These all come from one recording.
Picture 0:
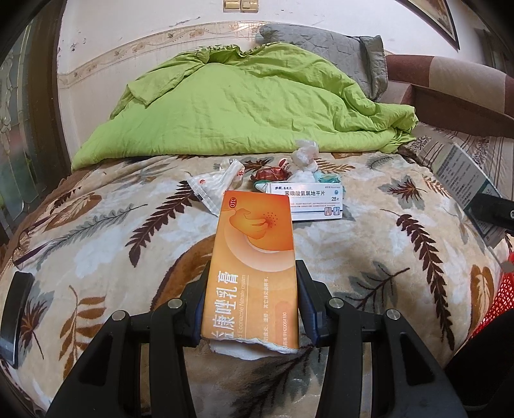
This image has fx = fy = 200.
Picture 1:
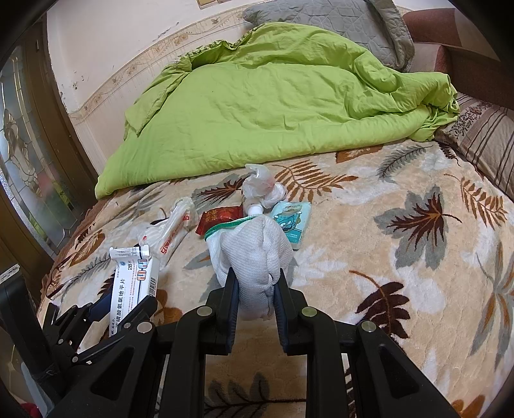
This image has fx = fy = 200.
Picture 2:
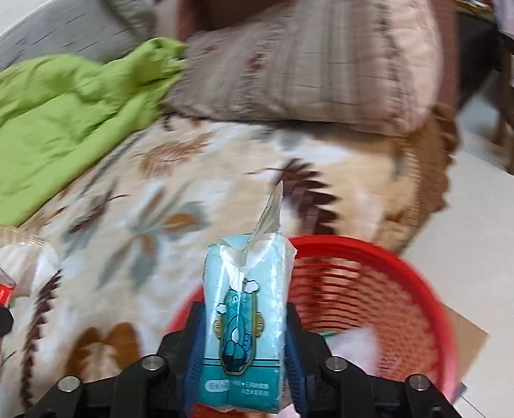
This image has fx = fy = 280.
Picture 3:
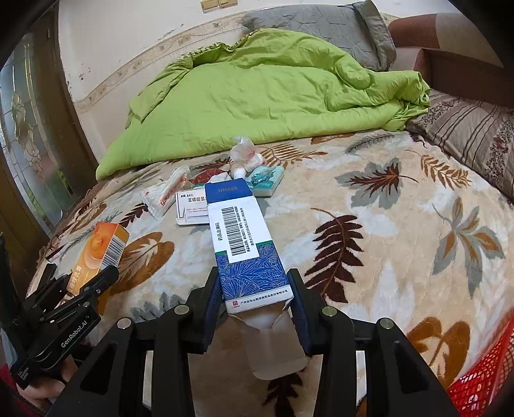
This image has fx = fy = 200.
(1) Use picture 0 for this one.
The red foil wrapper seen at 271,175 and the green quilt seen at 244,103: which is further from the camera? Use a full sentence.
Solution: Of the red foil wrapper seen at 271,175 and the green quilt seen at 244,103, the camera is farther from the green quilt.
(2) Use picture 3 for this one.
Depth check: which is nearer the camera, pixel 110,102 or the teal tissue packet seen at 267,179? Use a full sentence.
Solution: Measured from the camera, the closer of pixel 110,102 and the teal tissue packet seen at 267,179 is the teal tissue packet seen at 267,179.
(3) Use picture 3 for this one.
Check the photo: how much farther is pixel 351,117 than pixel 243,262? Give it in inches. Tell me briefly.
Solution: The range offset of pixel 351,117 beyond pixel 243,262 is 13.1 in.
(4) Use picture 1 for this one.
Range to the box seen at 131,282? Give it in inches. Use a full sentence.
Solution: In camera coordinates, the box seen at 131,282 has a depth of 7.1 in.
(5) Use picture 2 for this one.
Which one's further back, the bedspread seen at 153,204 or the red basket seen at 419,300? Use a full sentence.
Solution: Checking the bedspread seen at 153,204 against the red basket seen at 419,300, the farther from the camera turns out to be the bedspread.
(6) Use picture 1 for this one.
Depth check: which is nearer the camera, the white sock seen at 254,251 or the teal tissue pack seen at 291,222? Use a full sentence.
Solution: From the camera's viewpoint, the closer of the white sock seen at 254,251 and the teal tissue pack seen at 291,222 is the white sock.
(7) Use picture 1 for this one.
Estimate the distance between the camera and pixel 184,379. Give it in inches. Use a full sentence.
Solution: Relative to the camera, pixel 184,379 sits at a depth of 1.6 in.
